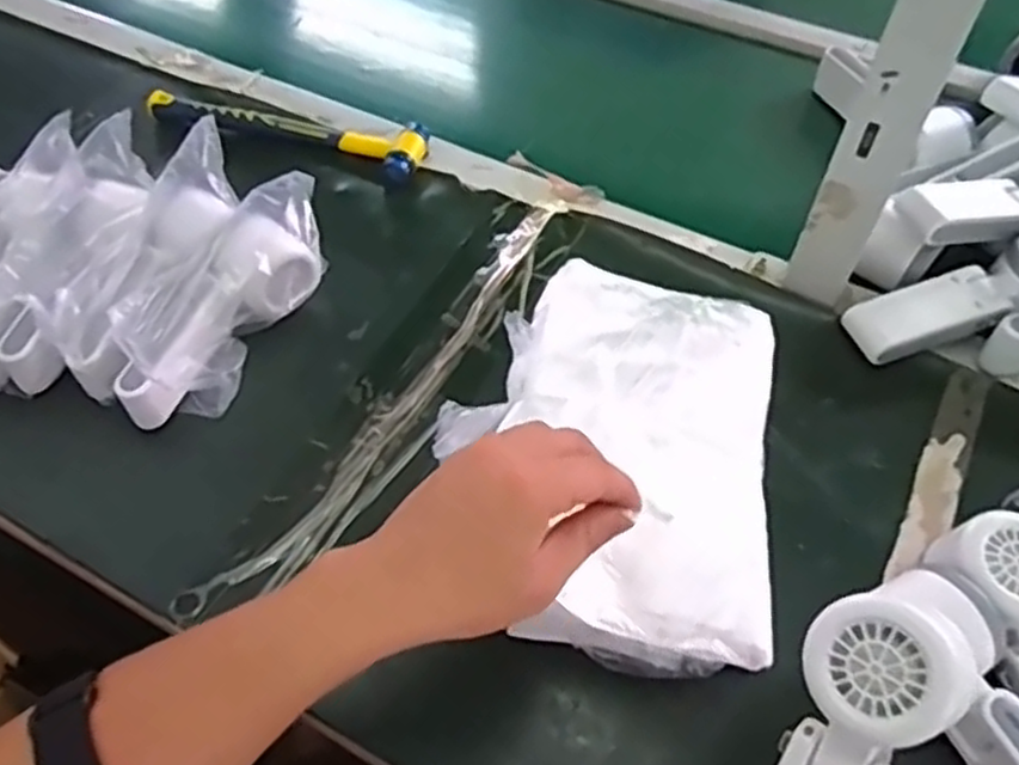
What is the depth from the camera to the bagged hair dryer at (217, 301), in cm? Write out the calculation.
Edge pixels: (118, 401), (319, 234)
Real span parallel to the image plane ~ 17.5 cm
Apparent span = sqrt((319 - 118)**2 + (401 - 234)**2) = 261 px
Focal length ~ 870 px
Distance = focal length * real span / apparent span = 870 * 17.5 / 261 = 58.3 cm
